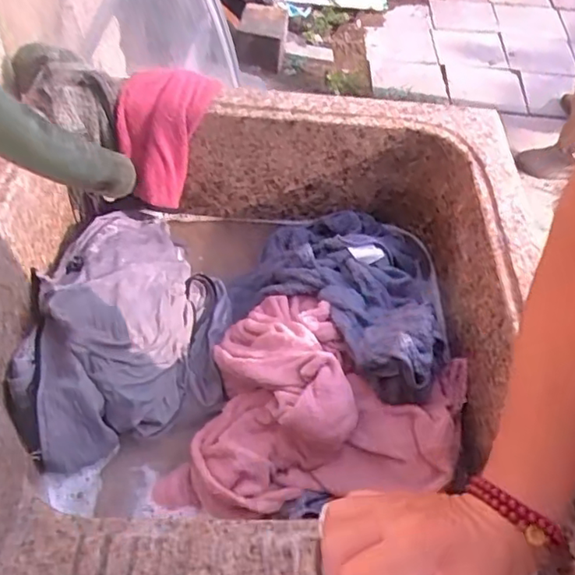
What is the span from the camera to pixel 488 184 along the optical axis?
62.0 centimetres

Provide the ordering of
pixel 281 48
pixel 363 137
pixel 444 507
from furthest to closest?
pixel 281 48, pixel 363 137, pixel 444 507

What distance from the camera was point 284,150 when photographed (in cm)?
69.4

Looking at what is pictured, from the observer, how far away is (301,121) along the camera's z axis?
2.180ft

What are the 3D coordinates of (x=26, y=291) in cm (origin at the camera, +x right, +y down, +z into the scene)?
(-25.5, 0.3, 58.5)

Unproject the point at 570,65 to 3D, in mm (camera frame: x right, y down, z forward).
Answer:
(1095, -857, 2322)

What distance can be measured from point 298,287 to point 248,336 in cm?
8.8

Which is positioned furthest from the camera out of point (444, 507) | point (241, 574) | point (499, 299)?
point (499, 299)

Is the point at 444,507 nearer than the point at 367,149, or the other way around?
the point at 444,507

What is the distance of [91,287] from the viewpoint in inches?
23.30

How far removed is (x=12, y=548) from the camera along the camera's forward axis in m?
0.434

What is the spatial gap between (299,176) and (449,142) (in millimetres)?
177

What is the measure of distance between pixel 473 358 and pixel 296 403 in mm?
183

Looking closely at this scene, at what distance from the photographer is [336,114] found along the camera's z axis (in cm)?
67.1

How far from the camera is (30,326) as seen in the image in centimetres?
59.8

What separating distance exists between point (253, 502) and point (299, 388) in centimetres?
10.9

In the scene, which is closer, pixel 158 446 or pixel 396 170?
pixel 158 446

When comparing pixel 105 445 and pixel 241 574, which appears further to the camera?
pixel 105 445

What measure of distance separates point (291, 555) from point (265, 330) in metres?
0.233

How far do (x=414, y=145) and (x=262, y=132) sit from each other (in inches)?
6.95

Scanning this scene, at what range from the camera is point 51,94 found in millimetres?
608

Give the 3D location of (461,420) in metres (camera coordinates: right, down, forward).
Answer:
(0.171, 0.130, 0.589)

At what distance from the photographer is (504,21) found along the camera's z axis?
249.9 centimetres
